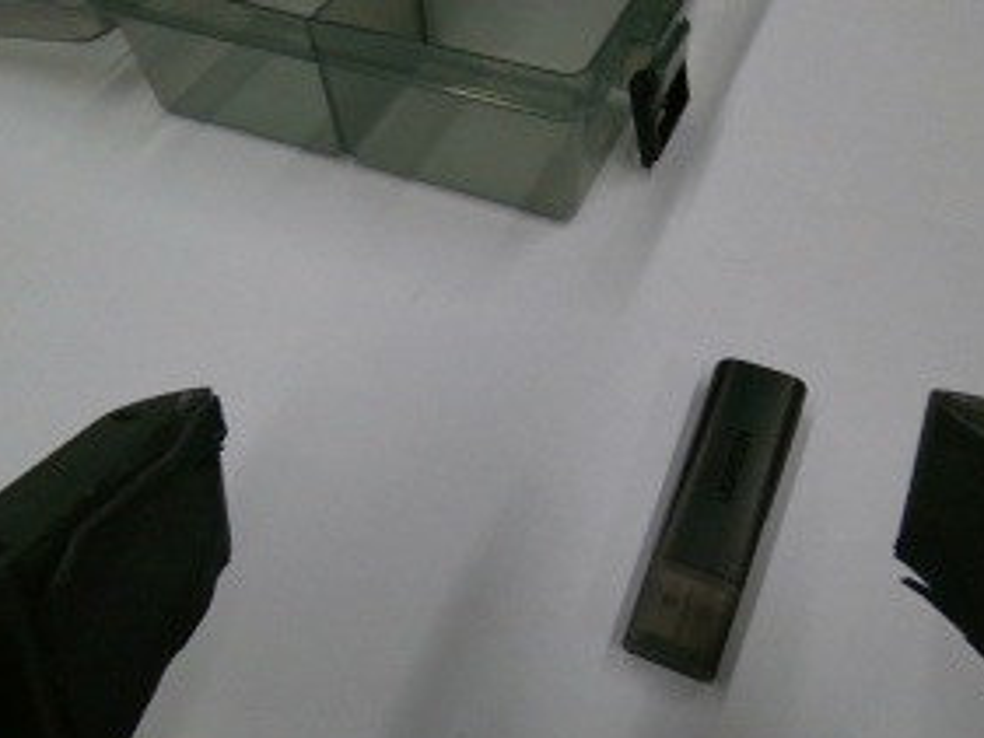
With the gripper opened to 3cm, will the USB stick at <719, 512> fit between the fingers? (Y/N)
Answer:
Y
